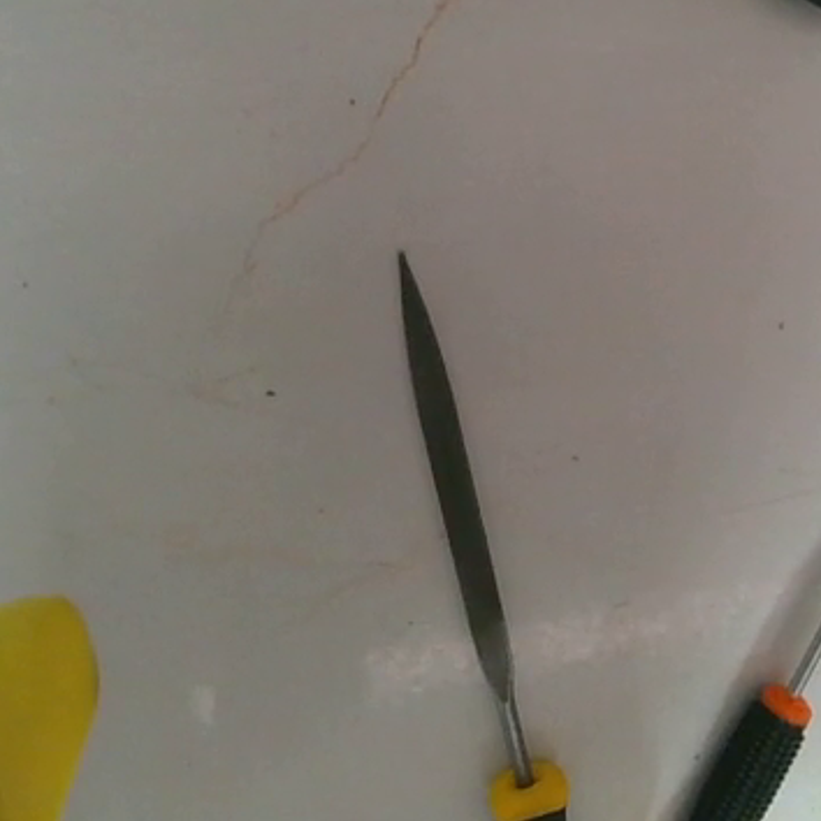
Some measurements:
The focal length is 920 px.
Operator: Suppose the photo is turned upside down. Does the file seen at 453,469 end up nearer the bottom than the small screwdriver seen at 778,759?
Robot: yes
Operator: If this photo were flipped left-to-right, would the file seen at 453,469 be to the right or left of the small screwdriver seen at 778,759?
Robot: right
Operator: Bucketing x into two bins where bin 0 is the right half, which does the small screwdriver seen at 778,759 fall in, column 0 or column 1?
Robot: column 0
